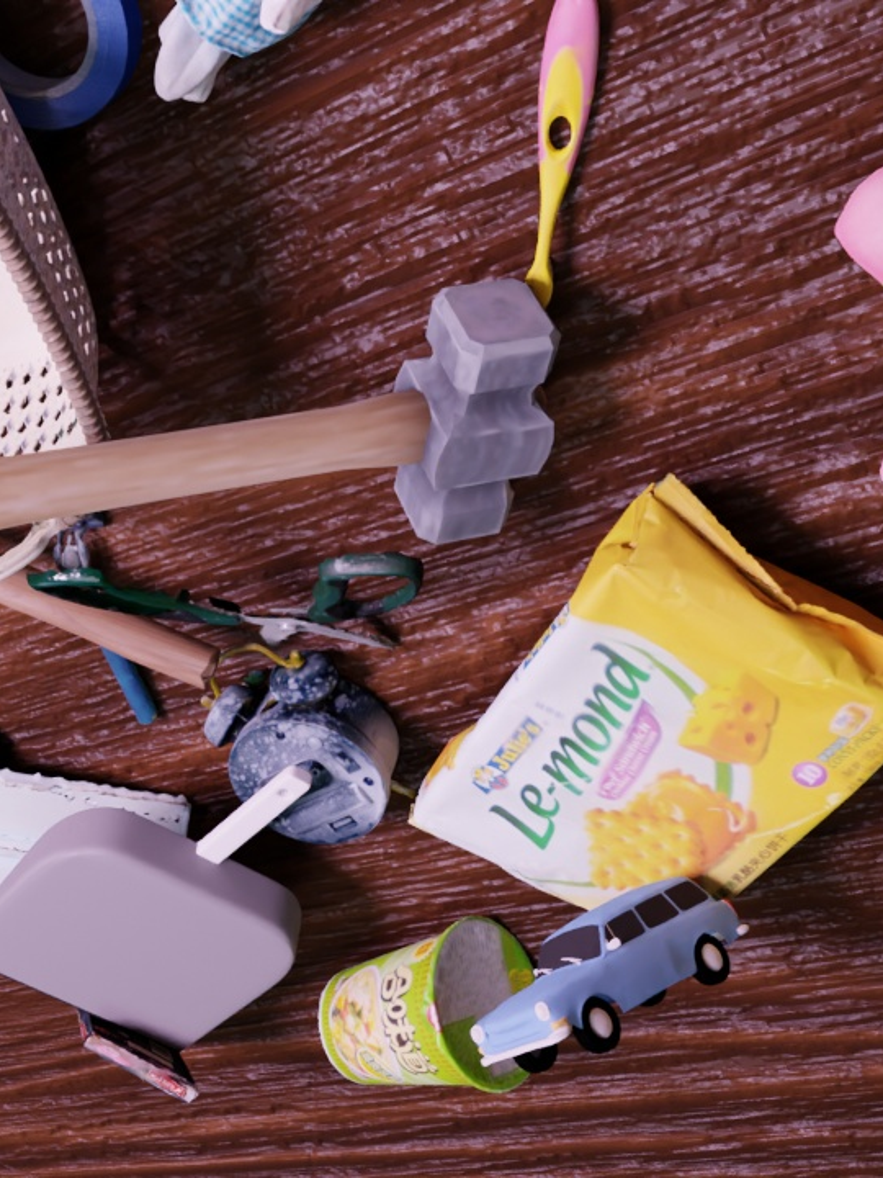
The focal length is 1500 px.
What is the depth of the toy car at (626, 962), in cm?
69.3
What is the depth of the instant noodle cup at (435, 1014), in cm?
89.1
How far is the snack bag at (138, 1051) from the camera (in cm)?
97.0
